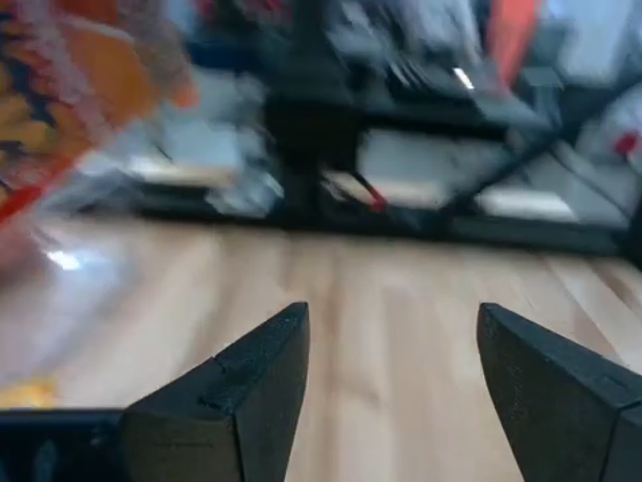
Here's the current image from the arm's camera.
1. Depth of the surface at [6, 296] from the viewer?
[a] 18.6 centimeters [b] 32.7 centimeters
[b] 32.7 centimeters
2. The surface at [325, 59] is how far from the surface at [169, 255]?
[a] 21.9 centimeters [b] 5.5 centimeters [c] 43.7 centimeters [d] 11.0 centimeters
[a] 21.9 centimeters
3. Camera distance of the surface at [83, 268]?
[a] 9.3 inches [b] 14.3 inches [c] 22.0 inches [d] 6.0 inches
[b] 14.3 inches
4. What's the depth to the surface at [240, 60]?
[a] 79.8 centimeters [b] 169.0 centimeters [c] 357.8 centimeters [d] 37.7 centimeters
[a] 79.8 centimeters
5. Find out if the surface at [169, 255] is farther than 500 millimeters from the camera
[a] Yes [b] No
[b] No
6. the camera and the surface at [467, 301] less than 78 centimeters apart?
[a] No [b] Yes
[b] Yes
